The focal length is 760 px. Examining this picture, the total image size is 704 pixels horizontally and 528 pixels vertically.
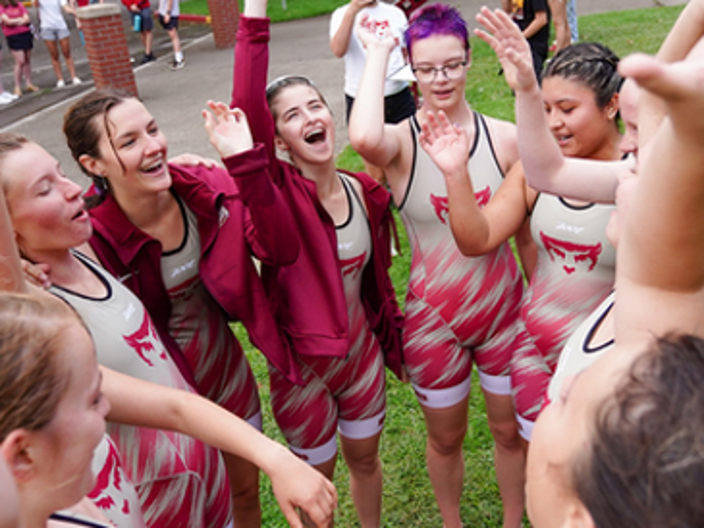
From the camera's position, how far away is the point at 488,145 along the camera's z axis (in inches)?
128

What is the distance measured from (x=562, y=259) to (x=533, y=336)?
1.11 feet

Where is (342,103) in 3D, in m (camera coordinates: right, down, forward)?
(-0.15, -2.20, 10.58)

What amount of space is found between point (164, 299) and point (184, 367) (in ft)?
0.86

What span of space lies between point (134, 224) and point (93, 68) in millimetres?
10020

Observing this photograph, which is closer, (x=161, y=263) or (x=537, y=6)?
(x=161, y=263)

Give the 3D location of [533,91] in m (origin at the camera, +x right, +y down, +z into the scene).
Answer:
(0.53, -0.51, 2.32)

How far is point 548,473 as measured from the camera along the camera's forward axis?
1225 millimetres

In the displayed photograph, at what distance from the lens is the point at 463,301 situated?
318 cm

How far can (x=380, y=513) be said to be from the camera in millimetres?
3651

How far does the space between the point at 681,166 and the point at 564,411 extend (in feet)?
1.44

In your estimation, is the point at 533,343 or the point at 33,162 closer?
the point at 33,162

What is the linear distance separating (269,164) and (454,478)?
1685 mm

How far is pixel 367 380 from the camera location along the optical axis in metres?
3.20

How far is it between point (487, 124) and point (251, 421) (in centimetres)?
160

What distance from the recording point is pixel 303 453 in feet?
10.4

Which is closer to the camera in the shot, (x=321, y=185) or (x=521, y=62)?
(x=521, y=62)

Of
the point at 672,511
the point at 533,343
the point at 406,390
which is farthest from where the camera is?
the point at 406,390

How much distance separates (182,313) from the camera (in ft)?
9.39

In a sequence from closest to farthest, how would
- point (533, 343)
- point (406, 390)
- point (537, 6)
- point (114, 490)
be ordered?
point (114, 490) → point (533, 343) → point (406, 390) → point (537, 6)

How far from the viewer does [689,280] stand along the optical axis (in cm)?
146

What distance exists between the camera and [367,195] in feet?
10.7

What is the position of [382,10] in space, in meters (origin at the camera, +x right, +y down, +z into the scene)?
(0.27, -2.29, 7.06)
